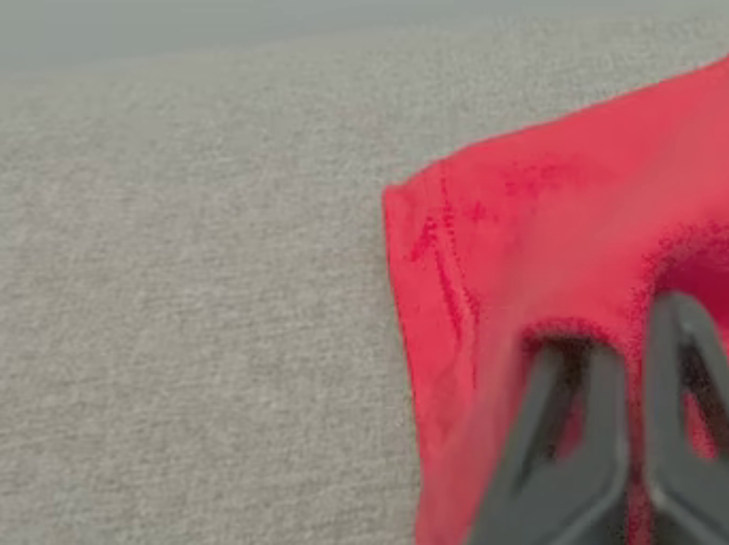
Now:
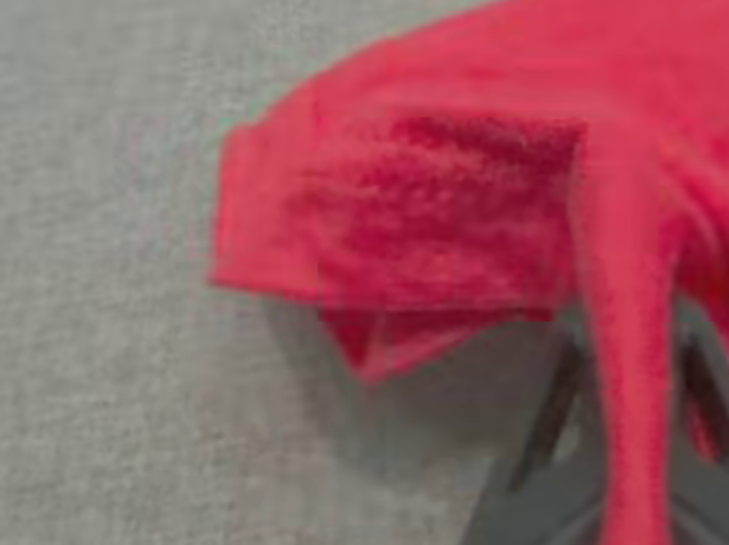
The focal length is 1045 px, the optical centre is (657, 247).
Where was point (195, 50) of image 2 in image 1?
[349, 146]
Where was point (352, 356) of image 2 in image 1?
[462, 311]
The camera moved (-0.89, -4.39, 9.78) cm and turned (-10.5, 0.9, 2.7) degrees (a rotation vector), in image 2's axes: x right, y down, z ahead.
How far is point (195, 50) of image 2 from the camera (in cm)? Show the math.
Same point in image 1: (349, 146)
Lens distortion: small
Without the rotation = (349, 146) rotated by (10.5, -0.9, -2.7) degrees = (311, -38)
Parallax in x = 311 - 195 = 116 px
Pixels from centre = 311 - 657 = -346 px
Depth = (focal length * move right - pixels from centre * move ahead) / parallax = (1045 * (-0.89) - (-346) * 9.78) / 116 = (-930.05 - (-3383.88)) / 116 = 2453.83 / 116 = 21.2 cm
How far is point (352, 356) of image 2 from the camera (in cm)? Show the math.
Same point in image 1: (462, 311)
Lens distortion: small
Without the rotation = (462, 311) rotated by (10.5, -0.9, -2.7) degrees = (443, 128)
Parallax in y = 128 - 356 = -228 px
Pixels from centre = 128 - 247 = -119 px
Depth = (focal length * move down - pixels from centre * move ahead) / parallax = (1045 * (-4.39) - (-119) * 9.78) / (-228) = (-4587.55 - (-1163.82)) / (-228) = -3423.73 / (-228) = 15.0 cm
